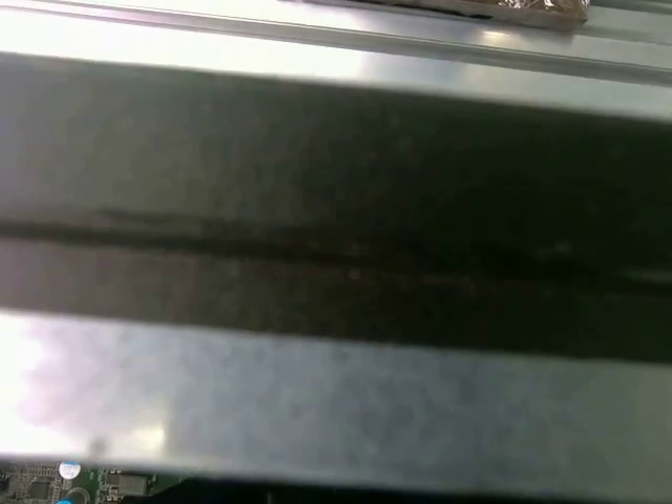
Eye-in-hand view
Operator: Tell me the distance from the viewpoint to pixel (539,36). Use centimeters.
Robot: About 20.9 cm.
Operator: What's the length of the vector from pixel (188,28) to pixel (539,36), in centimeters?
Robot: About 17.6 cm.
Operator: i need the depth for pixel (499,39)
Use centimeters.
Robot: About 20.8 cm.
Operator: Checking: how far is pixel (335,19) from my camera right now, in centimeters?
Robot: About 20.6 cm.
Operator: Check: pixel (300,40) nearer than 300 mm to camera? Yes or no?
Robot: Yes.
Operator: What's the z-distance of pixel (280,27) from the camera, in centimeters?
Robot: About 20.4 cm.
